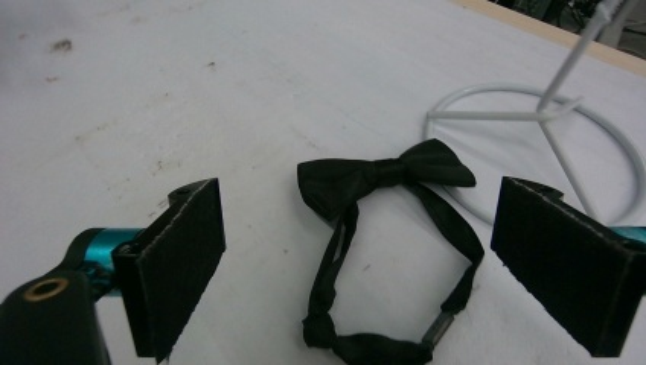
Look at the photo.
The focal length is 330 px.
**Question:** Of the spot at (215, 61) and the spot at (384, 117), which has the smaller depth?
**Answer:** spot at (384, 117)

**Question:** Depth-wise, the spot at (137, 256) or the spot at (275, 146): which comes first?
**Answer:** spot at (137, 256)

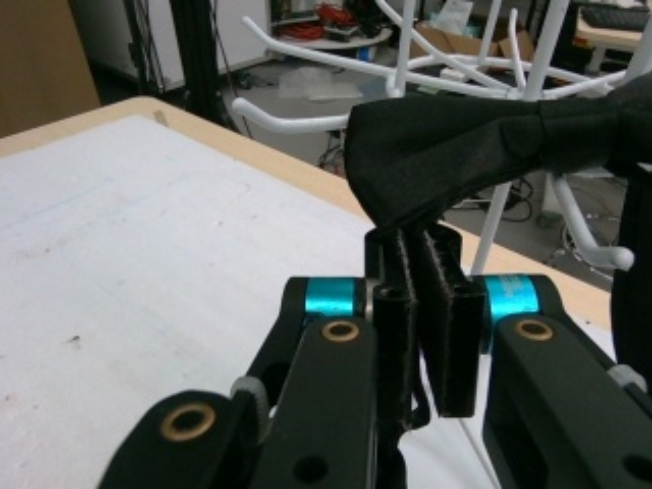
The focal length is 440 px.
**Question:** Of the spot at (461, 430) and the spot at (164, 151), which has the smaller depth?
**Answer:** spot at (461, 430)

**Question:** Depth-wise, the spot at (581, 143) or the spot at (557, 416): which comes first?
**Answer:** spot at (557, 416)

